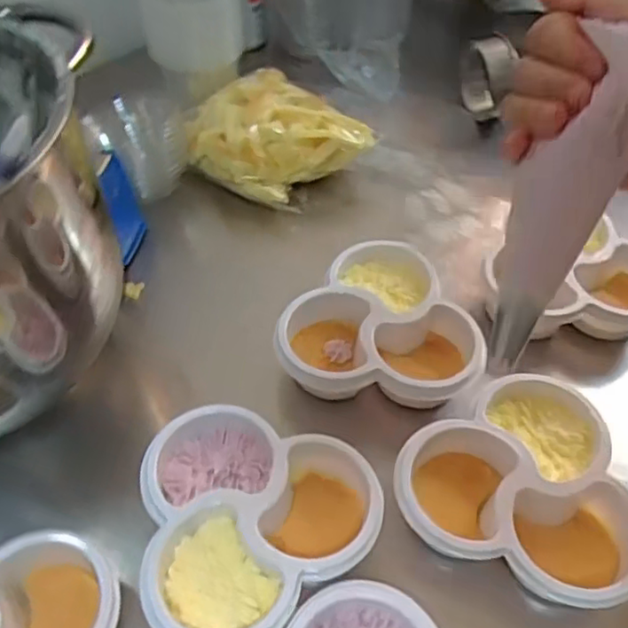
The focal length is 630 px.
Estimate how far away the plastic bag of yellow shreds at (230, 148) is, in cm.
60.0
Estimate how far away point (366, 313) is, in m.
0.445
